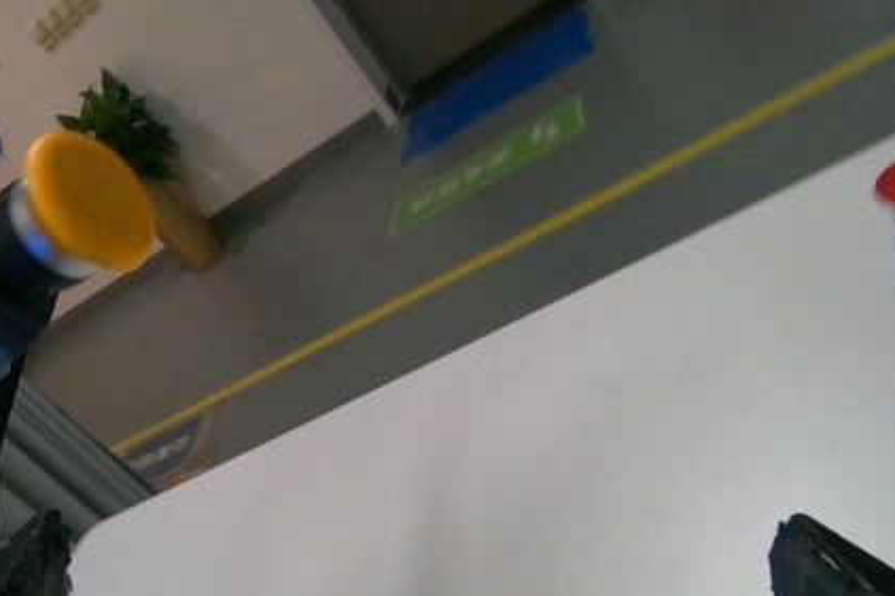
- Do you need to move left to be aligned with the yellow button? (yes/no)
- Yes
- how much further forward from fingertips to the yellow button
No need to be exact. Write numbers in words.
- One hundred fourteen millimetres
